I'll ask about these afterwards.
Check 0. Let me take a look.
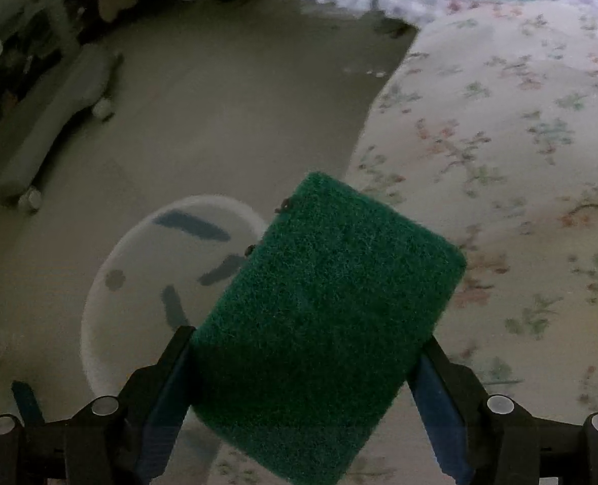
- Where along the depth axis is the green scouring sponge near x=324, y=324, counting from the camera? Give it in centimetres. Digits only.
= 9.2
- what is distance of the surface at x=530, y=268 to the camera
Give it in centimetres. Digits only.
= 15.5
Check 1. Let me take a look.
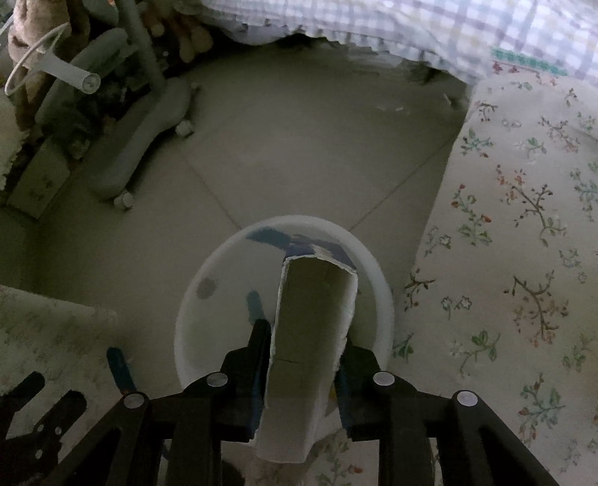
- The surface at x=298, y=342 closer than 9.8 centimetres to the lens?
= Yes.
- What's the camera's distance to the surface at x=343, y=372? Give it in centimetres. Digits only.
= 7.9
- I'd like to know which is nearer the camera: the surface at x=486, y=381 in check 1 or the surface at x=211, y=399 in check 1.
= surface at x=211, y=399 in check 1
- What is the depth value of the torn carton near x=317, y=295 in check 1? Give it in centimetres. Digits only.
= 7.7
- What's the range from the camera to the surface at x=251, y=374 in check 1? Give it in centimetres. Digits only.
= 7.6
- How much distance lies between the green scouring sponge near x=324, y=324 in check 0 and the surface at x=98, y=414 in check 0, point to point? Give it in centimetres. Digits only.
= 6.5
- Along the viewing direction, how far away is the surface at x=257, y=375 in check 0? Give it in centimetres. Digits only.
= 9.2
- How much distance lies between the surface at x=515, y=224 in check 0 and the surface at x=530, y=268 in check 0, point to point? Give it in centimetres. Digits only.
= 2.7
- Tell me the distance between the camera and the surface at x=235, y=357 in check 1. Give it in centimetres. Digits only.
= 8.6
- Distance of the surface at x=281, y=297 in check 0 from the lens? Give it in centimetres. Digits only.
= 9.4
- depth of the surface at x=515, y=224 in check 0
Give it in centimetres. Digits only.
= 16.5
